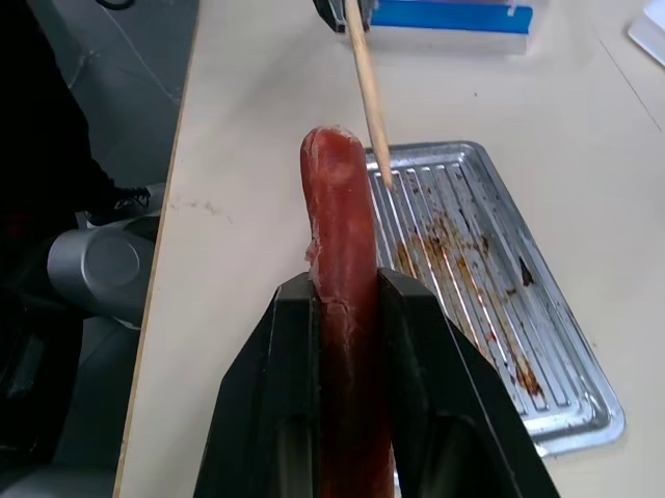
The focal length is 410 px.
How much distance separates the camera from the reddish sausage @ (341,223)?
3.7 in.

Depth to point (619,111), please.
14.0 in.

Depth reading at point (365,455)?
3.0 in.

distance point (619,111) and the reddish sausage @ (341,223)
15.0 in.

Which is the more distant of point (354,384) and point (643,52)?
Point (643,52).

